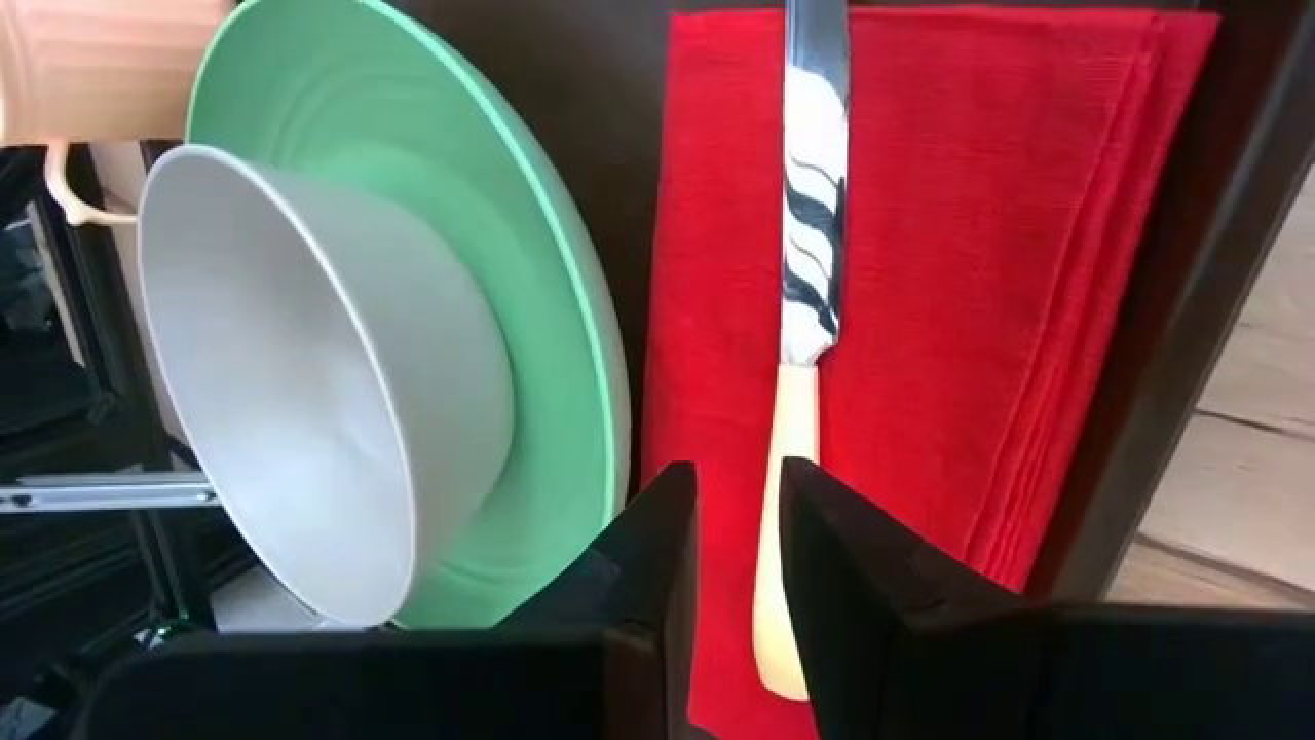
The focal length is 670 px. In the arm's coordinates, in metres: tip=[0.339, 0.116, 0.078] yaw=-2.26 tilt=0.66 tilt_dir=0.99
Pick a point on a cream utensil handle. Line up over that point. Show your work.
Cream utensil handle: at (796, 377)
Where the gripper would land: (905, 344)
Gap right in the image ≈ -0.027 m
Gap up in the image ≈ -0.016 m
Image right, in the arm's axes = (cos(yaw), sin(yaw)) = (cos(-2.26), sin(-2.26)) = (-0.636, -0.772)
Image up, in the arm's axes = (-sin(yaw), cos(yaw)) = (0.772, -0.636)
Move = gap right · image right + gap up · image up = -0.027 · (-0.636, -0.772) + (-0.016) · (0.772, -0.636) = (0.005, 0.031) m
Goal = tip + move = (0.339, 0.116) + (0.005, 0.031) = (0.344, 0.147) m
Distance to move = √(0.005² + 0.031²) = 0.031 m
Lined up to begin with (within 0.02 m)? 0.031 ≥ 0.02, so no
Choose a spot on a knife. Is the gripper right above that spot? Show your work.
Knife: at (810, 202)
Where the gripper would land: (905, 344)
Gap right in the image ≈ -0.025 m
Gap up in the image ≈ 0.032 m
Image right, in the arm's axes = (cos(yaw), sin(yaw)) = (cos(-2.26), sin(-2.26)) = (-0.636, -0.772)
Image up, in the arm's axes = (-sin(yaw), cos(yaw)) = (0.772, -0.636)
Move = gap right · image right + gap up · image up = -0.025 · (-0.636, -0.772) + 0.032 · (0.772, -0.636) = (0.041, -0.001) m
Goal = tip + move = (0.339, 0.116) + (0.041, -0.001) = (0.380, 0.115) m
Distance to move = √(0.041² + (-0.001)²) = 0.041 m
Lined up (within 0.02 m)? 0.041 ≥ 0.02, so no
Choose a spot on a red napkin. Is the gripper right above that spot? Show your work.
Red napkin: at (1016, 112)
Where the gripper would land: (905, 344)
Gap right in the image ≈ 0.015 m
Gap up in the image ≈ 0.055 m
Image right, in the arm's axes = (cos(yaw), sin(yaw)) = (cos(-2.26), sin(-2.26)) = (-0.636, -0.772)
Image up, in the arm's axes = (-sin(yaw), cos(yaw)) = (0.772, -0.636)
Move = gap right · image right + gap up · image up = 0.015 · (-0.636, -0.772) + 0.055 · (0.772, -0.636) = (0.033, -0.047) m
Goal = tip + move = (0.339, 0.116) + (0.033, -0.047) = (0.372, 0.069) m
Distance to move = √(0.033² + (-0.047)²) = 0.057 m
Lined up (within 0.02 m)? 0.057 ≥ 0.02, so no
